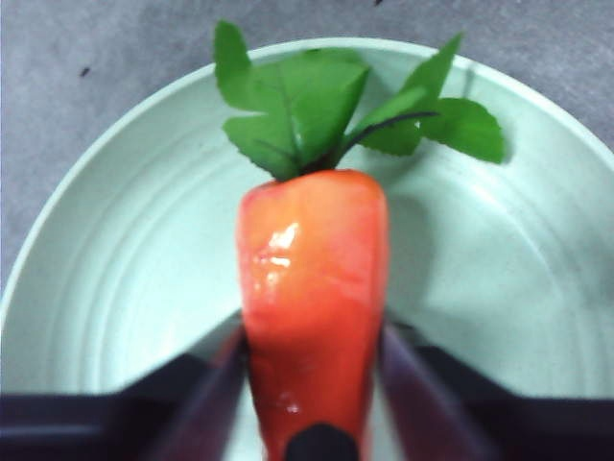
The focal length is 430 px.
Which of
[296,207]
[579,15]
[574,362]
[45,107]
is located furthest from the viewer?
[45,107]

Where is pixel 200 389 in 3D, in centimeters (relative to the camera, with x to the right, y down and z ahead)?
(-2.3, 3.2, 8.6)

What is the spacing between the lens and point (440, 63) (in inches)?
4.81

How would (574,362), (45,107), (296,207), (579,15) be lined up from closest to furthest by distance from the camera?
(296,207), (574,362), (579,15), (45,107)

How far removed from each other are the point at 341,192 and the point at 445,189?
52 mm

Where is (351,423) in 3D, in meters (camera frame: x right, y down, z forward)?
(0.009, 0.048, 0.107)

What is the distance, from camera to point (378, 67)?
0.135 metres

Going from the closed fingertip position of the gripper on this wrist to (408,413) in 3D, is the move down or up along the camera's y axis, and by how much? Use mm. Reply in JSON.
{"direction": "down", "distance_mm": 17}

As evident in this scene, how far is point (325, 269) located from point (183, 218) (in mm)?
73

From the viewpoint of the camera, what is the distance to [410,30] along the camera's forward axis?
0.512ft

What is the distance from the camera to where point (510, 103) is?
12.6 centimetres

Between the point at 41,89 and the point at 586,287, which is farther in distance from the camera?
the point at 41,89

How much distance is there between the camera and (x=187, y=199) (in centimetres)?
15.6

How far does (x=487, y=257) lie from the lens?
0.447 ft

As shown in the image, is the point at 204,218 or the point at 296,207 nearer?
the point at 296,207

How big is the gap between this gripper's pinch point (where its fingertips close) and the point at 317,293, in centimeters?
3.2

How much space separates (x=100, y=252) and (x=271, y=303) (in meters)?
0.084

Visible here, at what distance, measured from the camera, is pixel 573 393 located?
124 millimetres

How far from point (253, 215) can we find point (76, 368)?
91 millimetres

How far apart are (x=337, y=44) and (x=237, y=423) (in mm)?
122

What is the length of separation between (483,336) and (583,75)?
93 mm

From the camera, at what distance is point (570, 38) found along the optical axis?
14.7 cm

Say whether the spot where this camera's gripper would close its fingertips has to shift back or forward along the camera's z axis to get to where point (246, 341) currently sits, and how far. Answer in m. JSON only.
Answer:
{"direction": "back", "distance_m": 0.018}

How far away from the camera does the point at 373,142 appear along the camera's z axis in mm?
139

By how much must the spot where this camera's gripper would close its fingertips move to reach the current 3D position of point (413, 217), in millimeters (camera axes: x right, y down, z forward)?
(33, -30, 10)

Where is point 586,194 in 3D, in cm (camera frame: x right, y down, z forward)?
(7.8, -1.0, 12.5)

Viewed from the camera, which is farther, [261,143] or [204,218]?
[204,218]
